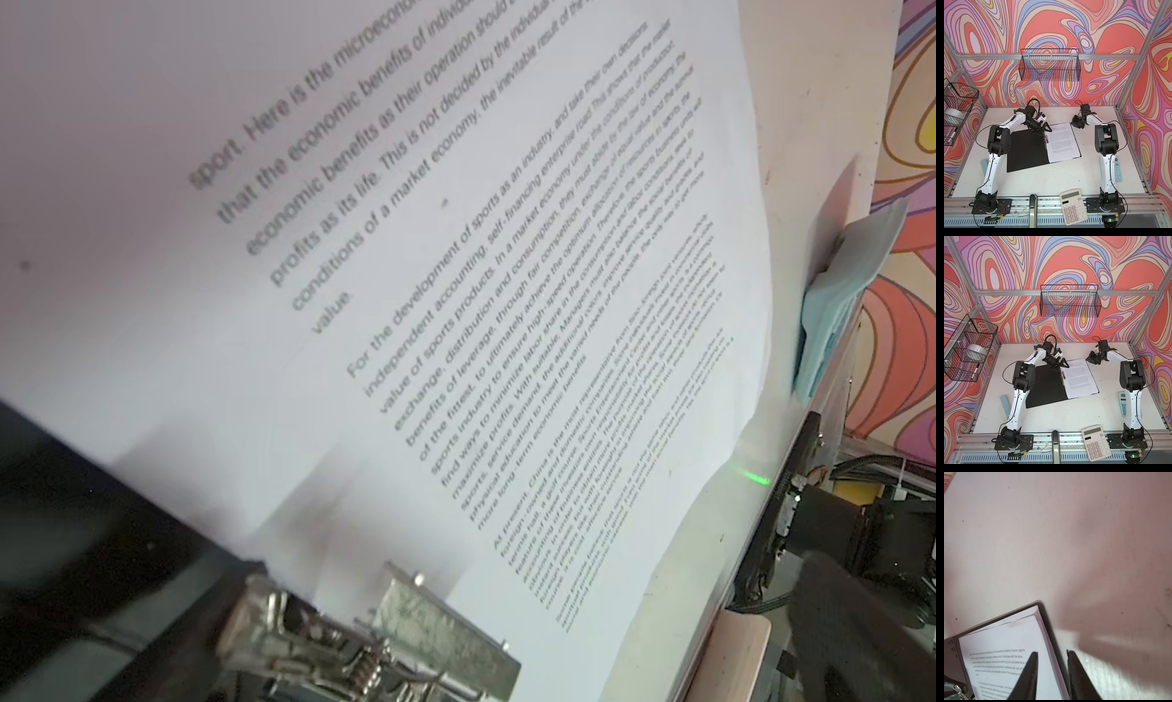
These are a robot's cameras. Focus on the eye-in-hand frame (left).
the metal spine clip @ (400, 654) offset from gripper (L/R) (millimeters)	28 left
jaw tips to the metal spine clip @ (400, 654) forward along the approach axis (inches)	0.9
